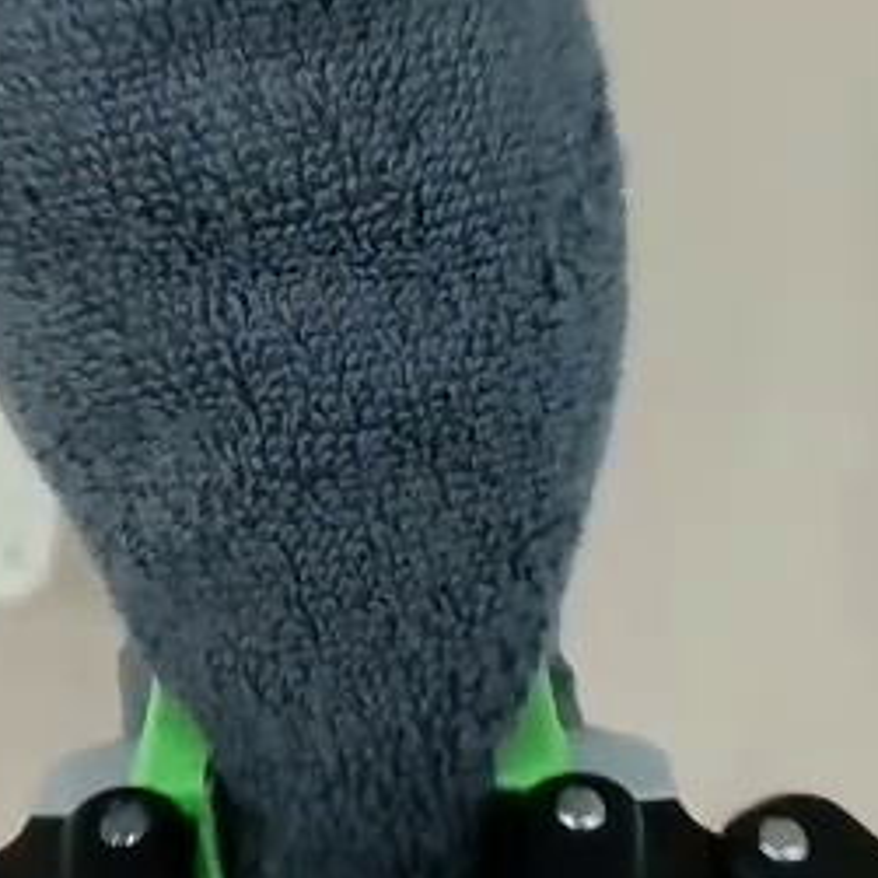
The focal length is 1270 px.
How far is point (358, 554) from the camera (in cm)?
11.1
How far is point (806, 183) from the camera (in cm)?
35.2
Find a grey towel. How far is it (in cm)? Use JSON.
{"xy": [243, 71], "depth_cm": 10.0}
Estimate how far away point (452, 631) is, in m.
0.113
